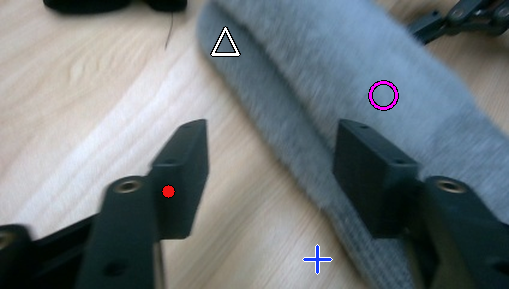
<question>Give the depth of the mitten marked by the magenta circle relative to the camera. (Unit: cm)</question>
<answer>About 14.0 cm.</answer>
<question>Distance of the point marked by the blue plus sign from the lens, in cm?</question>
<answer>About 14.6 cm.</answer>
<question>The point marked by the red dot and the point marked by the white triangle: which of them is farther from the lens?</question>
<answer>The point marked by the white triangle.</answer>
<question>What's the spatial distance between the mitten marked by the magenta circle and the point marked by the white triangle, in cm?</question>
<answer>About 10.5 cm.</answer>
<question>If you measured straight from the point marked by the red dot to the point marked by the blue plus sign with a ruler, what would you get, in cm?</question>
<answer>About 10.6 cm.</answer>
